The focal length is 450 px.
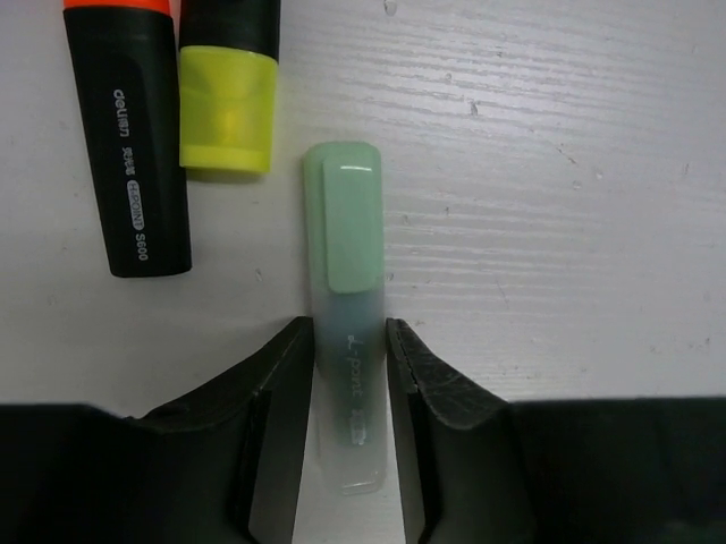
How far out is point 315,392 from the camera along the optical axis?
0.16 metres

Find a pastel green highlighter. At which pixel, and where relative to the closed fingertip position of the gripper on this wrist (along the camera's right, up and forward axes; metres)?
[344,227], offset (-0.001, 0.032, -0.012)

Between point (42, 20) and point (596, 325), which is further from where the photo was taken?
point (596, 325)

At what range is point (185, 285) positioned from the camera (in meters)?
0.14

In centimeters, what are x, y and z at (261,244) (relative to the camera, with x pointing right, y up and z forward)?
(-3.4, 1.1, 14.4)

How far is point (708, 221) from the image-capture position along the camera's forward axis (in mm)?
162

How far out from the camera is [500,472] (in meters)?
0.03

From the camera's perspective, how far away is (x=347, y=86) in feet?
0.46

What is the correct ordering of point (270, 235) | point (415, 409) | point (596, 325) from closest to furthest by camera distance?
point (415, 409) → point (270, 235) → point (596, 325)

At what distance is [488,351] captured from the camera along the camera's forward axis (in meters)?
0.16

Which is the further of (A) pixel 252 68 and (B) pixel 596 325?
(B) pixel 596 325

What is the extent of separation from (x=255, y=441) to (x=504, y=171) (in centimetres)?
11.9

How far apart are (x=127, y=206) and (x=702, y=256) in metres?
0.20

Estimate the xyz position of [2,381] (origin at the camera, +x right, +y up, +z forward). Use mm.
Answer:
(-117, -33, 142)

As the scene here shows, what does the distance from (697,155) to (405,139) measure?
0.11m

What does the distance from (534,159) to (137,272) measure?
0.13m

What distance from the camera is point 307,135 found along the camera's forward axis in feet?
0.46

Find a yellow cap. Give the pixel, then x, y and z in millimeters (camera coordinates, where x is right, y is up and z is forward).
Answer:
[227,102], at (-38, 49, 122)

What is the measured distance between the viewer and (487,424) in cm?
3.4
